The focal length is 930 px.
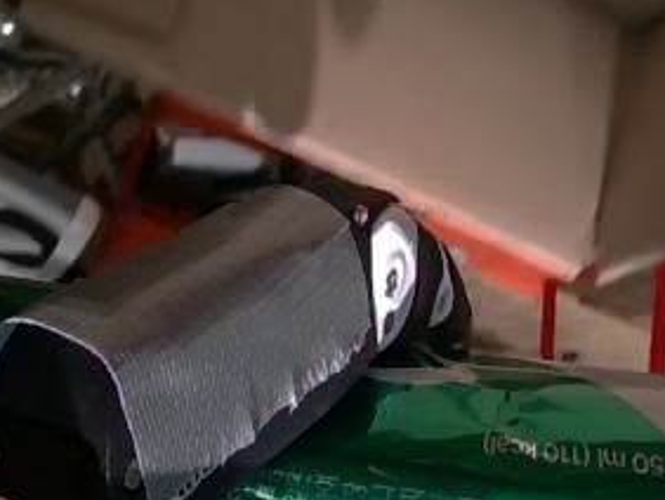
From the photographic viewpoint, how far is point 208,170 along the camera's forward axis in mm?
1481

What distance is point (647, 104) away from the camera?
0.956 feet

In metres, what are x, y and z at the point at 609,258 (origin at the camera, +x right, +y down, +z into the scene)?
(0.081, 0.003, 0.284)

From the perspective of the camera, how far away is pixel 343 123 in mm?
267

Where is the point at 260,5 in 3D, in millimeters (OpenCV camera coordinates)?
(-20, -65, 262)

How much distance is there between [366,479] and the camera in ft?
0.431

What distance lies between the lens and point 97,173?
1844mm

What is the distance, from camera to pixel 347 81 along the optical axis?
10.65 inches

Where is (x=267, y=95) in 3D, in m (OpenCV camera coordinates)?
(-0.018, -0.041, 0.259)

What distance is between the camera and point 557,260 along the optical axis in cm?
29.5

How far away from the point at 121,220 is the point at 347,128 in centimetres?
108.6

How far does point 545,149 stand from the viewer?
30.0cm

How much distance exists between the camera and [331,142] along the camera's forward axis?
0.265 m
